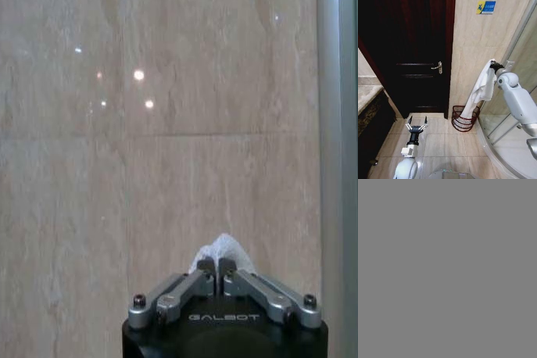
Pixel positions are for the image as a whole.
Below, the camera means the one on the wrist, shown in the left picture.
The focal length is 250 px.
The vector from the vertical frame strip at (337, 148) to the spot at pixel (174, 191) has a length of 21 centimetres.
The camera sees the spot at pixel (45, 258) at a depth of 33 centimetres.
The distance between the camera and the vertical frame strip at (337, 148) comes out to 31 centimetres.
